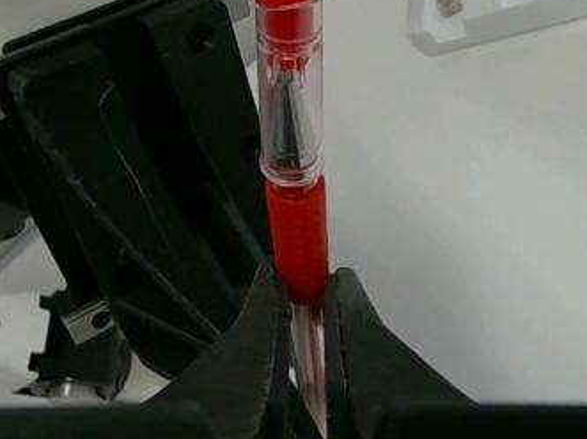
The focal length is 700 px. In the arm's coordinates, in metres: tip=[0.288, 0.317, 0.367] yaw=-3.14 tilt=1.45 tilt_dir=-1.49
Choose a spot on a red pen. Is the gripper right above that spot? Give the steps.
Red pen: pixel (288, 7)
Spot straight below the gripper: (310, 281)
Gap right in the picture: about 0.035 m (measured in the arm's xy plane; from this camera angle, the point appears left of the landing spot)
Gap up in the picture: about 0.007 m
Picture right, in the arm's axes = (cos(yaw), sin(yaw)) = (cos(-3.14), sin(-3.14)) = (-1.000, -0.002)
Picture up, in the arm's axes = (-sin(yaw), cos(yaw)) = (0.002, -1.000)
Move = gap right * picture right + gap up * picture up = 0.035 * (-1.000, -0.002) + 0.007 * (0.002, -1.000) = (-0.035, -0.007) m
Target = tip + move = (0.288, 0.317) + (-0.035, -0.007) = (0.253, 0.310) m
Length of the move = sqrt((-0.035)^2 + (-0.007)^2) = 0.036 m
Lined up (within 0.02 m)? 0.036 >= 0.02, so no
